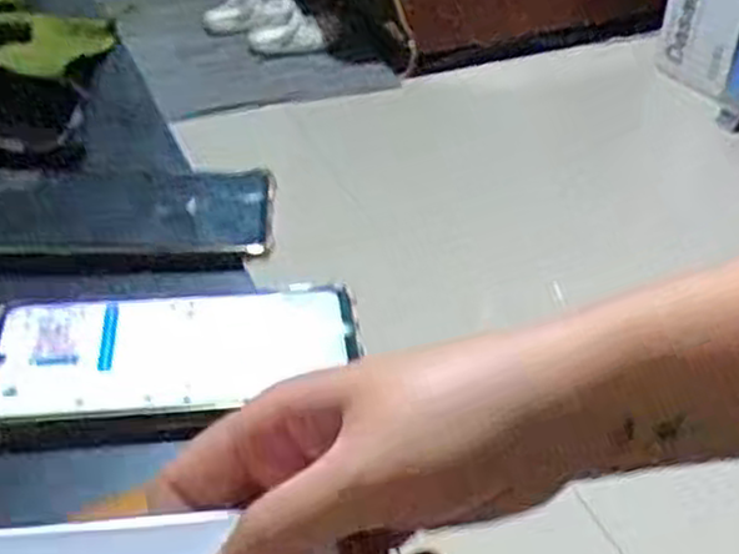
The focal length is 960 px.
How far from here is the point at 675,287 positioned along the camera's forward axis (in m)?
0.30

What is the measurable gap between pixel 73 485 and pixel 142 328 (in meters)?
0.08

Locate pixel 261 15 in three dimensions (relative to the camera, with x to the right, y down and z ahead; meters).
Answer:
(-0.295, -0.715, 2.618)

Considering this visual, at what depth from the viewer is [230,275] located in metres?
0.50

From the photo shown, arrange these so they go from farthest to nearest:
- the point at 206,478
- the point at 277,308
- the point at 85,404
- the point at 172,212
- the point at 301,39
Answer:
the point at 301,39 > the point at 172,212 > the point at 277,308 > the point at 85,404 > the point at 206,478

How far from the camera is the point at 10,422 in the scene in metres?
0.40

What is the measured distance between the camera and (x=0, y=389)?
41.3 cm

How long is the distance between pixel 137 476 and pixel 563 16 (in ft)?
8.01

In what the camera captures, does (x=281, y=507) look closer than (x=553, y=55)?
Yes

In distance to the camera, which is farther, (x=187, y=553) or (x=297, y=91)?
(x=297, y=91)

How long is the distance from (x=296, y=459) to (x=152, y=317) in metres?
0.19

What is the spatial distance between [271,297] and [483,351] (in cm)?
20.2

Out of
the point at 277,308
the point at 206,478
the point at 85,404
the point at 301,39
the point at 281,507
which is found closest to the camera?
the point at 281,507

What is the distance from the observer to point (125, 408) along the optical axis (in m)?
0.41

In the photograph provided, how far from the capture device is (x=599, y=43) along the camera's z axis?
8.716 ft

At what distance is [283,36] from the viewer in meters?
2.65

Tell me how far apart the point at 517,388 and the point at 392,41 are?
7.541ft

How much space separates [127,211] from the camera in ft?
1.71

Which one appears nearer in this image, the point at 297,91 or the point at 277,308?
the point at 277,308

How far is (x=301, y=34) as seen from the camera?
255.4 centimetres

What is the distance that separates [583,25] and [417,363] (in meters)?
2.66

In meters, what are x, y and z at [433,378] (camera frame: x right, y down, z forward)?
(0.018, 0.029, 0.274)

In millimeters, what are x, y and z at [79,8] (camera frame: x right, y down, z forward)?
(-327, -304, 1079)
